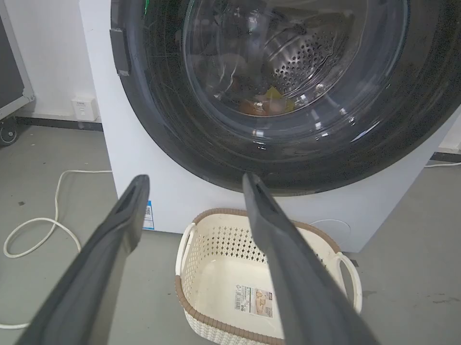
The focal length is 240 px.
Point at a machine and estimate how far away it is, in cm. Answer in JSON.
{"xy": [303, 92], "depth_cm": 39.9}
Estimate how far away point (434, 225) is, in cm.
70.0
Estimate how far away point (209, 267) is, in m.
0.570
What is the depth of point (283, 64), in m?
0.380
